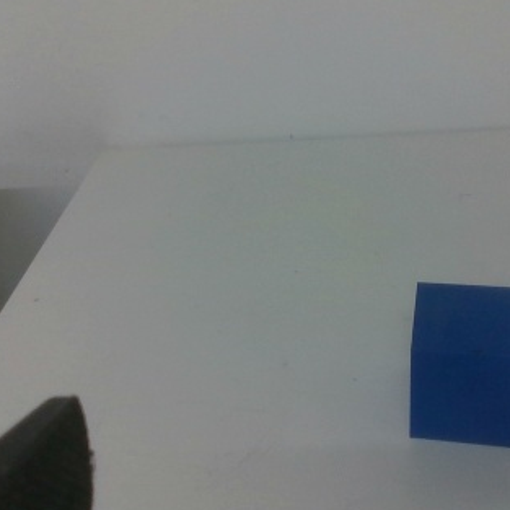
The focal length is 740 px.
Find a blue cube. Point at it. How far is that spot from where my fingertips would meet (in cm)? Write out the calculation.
Where the fingertips would meet: pixel (319, 444), depth ≈ 11.9 cm
Blue cube: pixel (474, 339), depth ≈ 30.6 cm
Forward = object depth - fingertip depth = 30.6 - 11.9 = 18.7 cm
Right of the fingertips ≈ 7.1 cm
Down from the fingertips ≈ 0.5 cm
Total distance = √(forward² + right² + down²) = √(18.7² + 7.1² + 0.5²) = 20.0 cm
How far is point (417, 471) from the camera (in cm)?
31.8
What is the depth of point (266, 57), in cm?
60.2
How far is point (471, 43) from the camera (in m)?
0.586
